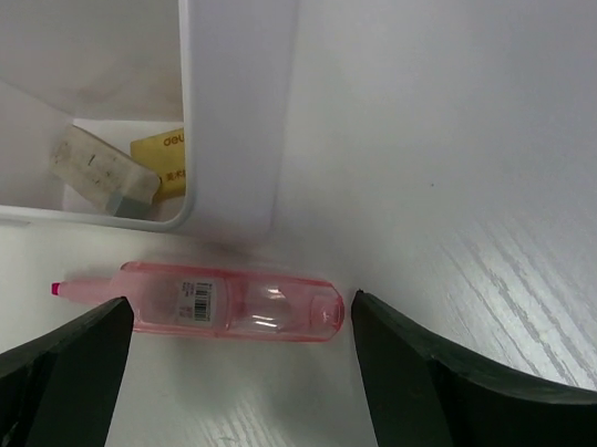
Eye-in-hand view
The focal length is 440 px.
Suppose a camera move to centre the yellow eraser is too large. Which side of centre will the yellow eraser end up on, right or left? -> Right
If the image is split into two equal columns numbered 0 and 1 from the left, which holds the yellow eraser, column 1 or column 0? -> Column 0
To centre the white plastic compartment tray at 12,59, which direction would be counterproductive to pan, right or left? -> Right
